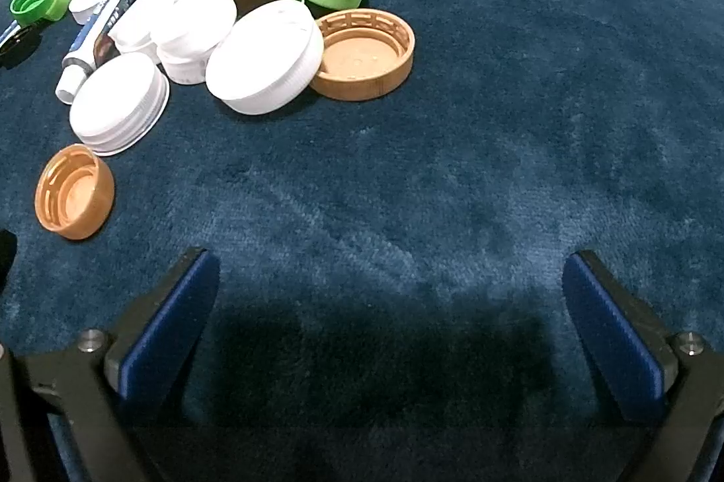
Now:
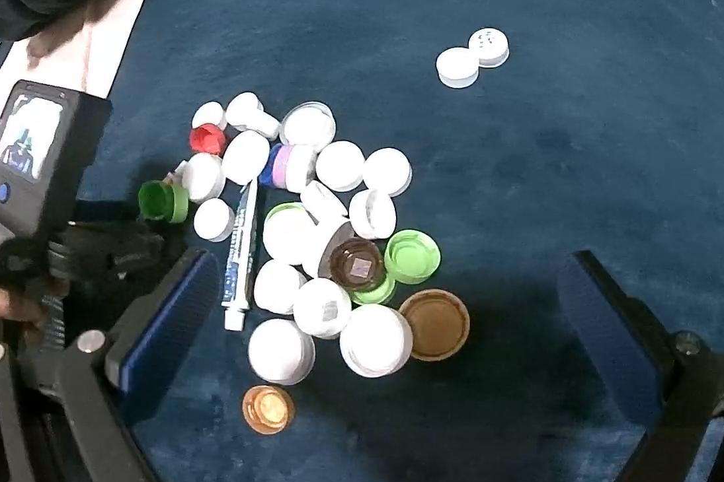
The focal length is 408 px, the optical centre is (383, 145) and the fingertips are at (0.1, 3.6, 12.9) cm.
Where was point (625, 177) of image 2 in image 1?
out of view
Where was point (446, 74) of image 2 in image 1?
out of view
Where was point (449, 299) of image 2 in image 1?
[379, 20]
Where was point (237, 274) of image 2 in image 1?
[93, 25]
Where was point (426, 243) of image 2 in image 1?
out of view
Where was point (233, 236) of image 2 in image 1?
out of view
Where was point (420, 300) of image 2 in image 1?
[335, 22]
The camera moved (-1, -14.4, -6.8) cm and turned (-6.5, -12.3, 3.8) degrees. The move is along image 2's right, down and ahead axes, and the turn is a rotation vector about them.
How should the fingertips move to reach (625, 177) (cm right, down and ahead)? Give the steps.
Match in image 1: out of view, so can't triangulate
Depth by eye ≈ 21.7 cm
Right of the camera ≈ 14.8 cm
Down from the camera ≈ 1.9 cm
From the fingertips = (right, down, depth) - fingertips = (14.8, 1.9, 21.7) - (0.1, 3.6, 12.9) = (14.7, -1.7, 8.8) cm
Is that point where the fingertips would close? no
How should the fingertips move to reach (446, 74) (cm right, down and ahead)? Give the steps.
Match in image 1: out of view, so can't triangulate
Depth by eye ≈ 27.6 cm
Right of the camera = (x - centre x) * depth / focal length = (446 - 383) * 27.6 / 408 = 4.3 cm
Down from the camera = (y - centre y) * depth / focal length = (74 - 145) * 27.6 / 408 = -4.8 cm
From the fingertips = (right, down, depth) - fingertips = (4.3, -4.8, 27.6) - (0.1, 3.6, 12.9) = (4.2, -8.4, 14.7) cm
Is that point where the fingertips would close? no
